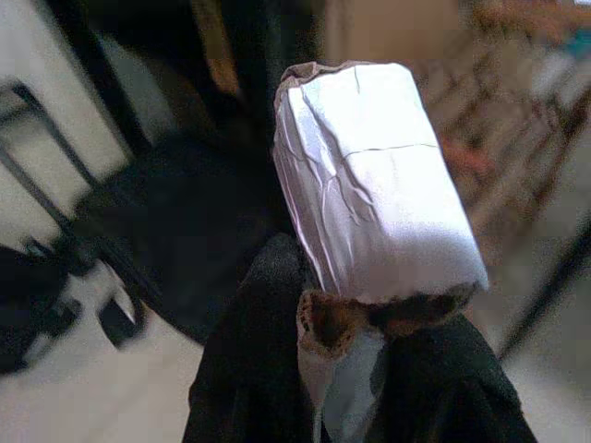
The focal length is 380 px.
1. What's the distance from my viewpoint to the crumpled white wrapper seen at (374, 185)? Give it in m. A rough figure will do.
0.06 m
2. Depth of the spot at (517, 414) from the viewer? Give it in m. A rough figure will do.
0.06 m
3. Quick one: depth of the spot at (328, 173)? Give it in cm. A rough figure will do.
7 cm
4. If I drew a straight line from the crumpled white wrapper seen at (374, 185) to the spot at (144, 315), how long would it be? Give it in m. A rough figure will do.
0.87 m
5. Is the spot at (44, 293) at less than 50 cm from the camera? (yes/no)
no
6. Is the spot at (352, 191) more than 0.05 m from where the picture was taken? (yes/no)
yes
